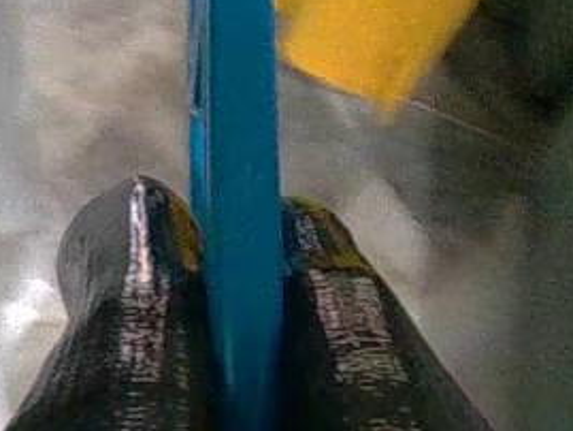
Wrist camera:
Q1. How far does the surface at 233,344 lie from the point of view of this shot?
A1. Close to 0.069m.

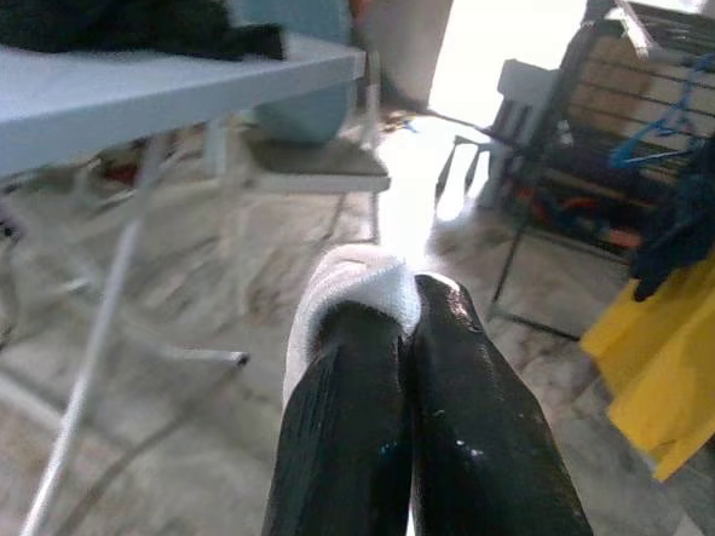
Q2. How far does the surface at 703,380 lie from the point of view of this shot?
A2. Close to 0.894m.

